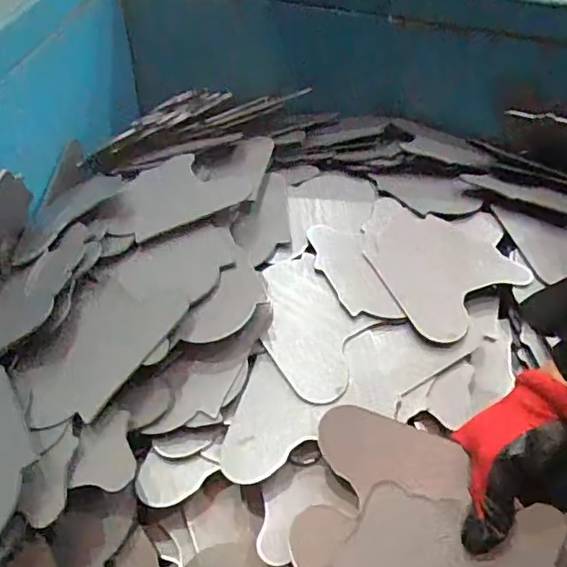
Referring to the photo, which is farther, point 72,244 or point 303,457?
point 72,244

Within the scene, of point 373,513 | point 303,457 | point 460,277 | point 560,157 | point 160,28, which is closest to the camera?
point 373,513

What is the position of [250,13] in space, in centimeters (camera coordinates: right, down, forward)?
(-4.5, -37.3, 78.8)

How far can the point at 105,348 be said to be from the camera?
17.99 inches

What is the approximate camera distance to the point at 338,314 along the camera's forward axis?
1.645 ft

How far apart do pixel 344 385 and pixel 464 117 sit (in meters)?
0.447

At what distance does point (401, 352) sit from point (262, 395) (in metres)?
0.119

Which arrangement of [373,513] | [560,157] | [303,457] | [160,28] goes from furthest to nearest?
[160,28] → [560,157] → [303,457] → [373,513]

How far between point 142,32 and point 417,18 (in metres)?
0.389

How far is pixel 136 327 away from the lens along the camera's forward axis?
0.466 m

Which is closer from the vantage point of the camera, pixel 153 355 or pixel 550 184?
pixel 153 355

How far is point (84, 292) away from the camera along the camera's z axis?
0.510m

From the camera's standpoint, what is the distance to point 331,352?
473 mm

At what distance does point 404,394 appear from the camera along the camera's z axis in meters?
0.443

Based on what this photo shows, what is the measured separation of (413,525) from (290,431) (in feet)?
0.351

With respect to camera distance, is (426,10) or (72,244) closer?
(72,244)

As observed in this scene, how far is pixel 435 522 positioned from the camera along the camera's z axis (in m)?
0.375

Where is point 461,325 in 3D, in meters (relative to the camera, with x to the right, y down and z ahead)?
(0.150, 0.035, 0.480)

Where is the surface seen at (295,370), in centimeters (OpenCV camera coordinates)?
(1.0, 7.1, 46.2)

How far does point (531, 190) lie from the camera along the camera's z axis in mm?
618

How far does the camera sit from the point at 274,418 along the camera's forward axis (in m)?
0.435

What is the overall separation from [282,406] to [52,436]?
0.172 metres

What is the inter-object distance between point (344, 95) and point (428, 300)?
1.231 ft
